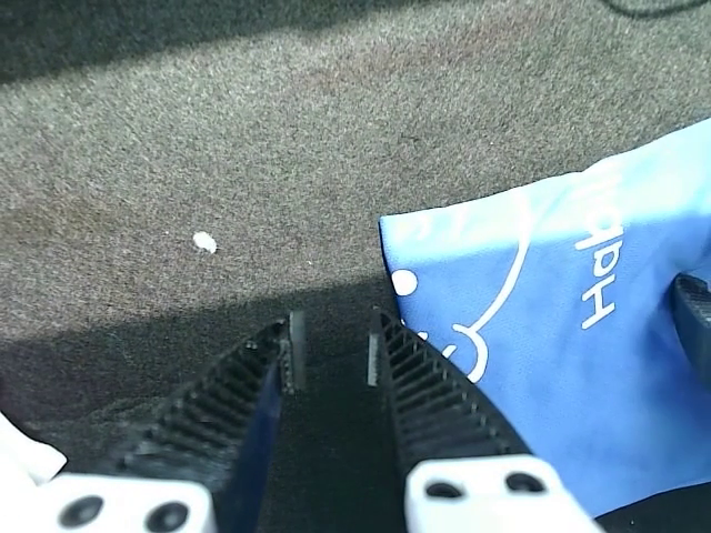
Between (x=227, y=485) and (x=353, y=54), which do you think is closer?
(x=227, y=485)

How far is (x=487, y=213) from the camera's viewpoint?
20.7 cm

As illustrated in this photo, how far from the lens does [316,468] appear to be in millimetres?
229

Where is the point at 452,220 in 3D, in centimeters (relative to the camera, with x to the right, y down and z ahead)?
(4.5, -1.6, 20.8)

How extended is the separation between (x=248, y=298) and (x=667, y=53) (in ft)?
0.651

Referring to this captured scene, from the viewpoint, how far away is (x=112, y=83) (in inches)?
7.59

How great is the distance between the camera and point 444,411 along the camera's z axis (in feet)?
0.317

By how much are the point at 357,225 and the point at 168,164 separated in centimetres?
7.9

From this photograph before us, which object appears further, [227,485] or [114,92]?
[114,92]

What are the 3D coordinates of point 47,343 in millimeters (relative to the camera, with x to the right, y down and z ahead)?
(-124, 36, 212)

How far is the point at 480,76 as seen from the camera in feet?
0.666

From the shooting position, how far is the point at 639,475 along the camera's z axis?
0.730 feet

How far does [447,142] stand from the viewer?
0.678ft

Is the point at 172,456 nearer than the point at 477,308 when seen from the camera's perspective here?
Yes

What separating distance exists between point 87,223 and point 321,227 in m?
0.094

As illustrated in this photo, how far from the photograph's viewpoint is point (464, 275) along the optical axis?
0.207 m

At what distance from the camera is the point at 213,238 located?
8.19 inches

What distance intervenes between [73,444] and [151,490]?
0.176 meters

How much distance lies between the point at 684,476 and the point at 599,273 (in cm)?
10.4

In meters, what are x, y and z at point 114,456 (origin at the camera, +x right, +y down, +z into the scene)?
(-0.037, 0.032, 0.083)

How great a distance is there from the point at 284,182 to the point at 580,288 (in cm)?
12.8
